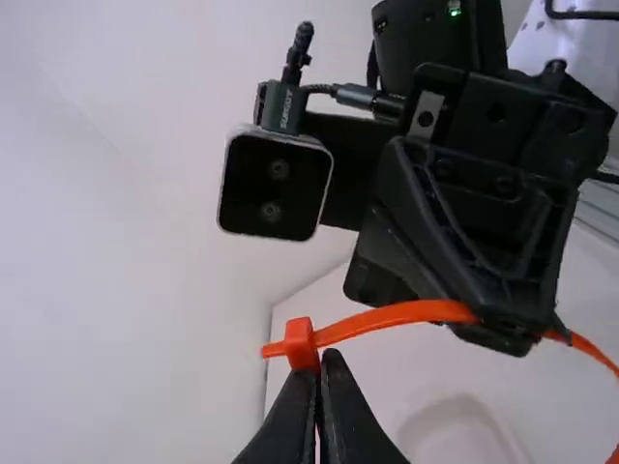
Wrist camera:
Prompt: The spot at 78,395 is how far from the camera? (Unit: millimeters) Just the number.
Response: 477

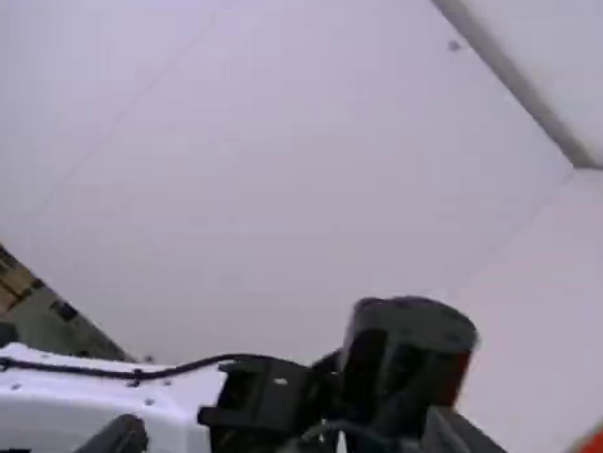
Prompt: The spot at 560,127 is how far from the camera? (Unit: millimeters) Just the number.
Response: 885

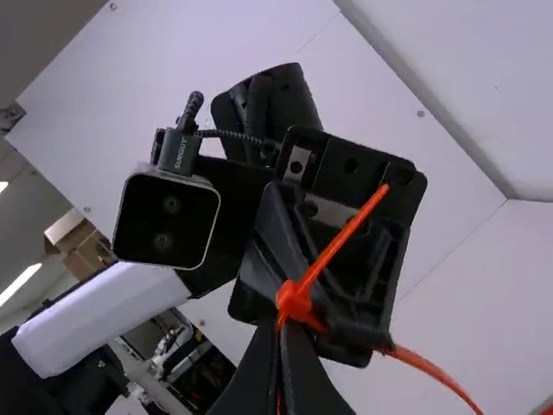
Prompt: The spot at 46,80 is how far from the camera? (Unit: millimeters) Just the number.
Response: 786

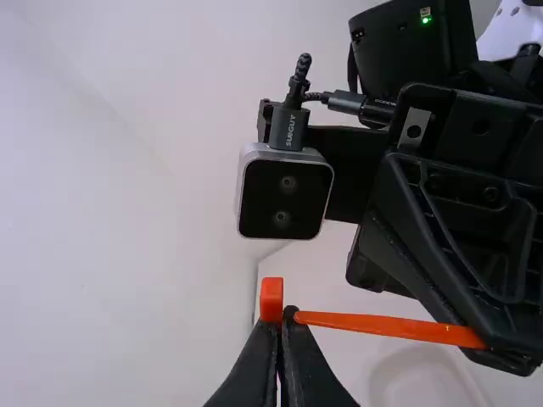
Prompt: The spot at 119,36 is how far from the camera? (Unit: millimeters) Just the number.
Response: 778

